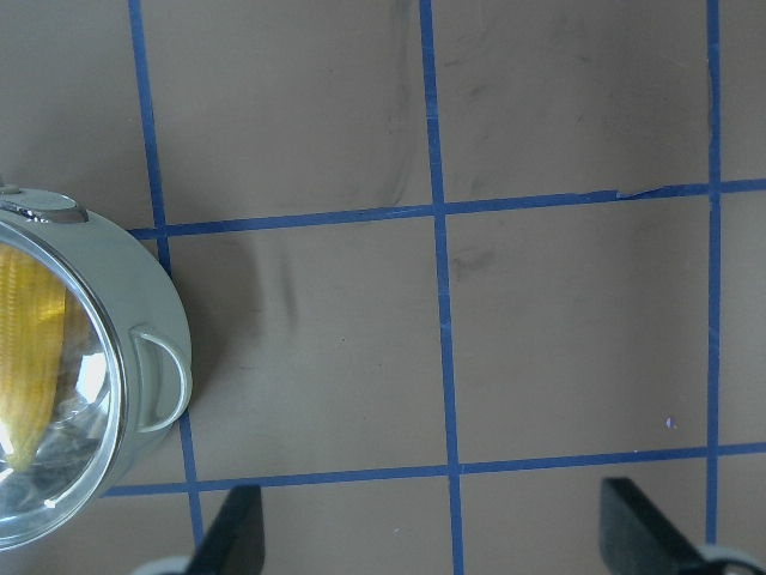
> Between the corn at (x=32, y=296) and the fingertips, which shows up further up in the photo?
In the photo, the corn at (x=32, y=296) appears further up.
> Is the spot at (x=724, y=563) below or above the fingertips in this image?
The spot at (x=724, y=563) appears below the fingertips in the image.
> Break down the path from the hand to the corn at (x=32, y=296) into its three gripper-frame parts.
About 26.9 cm left, 2.9 cm up and 24.5 cm forward.
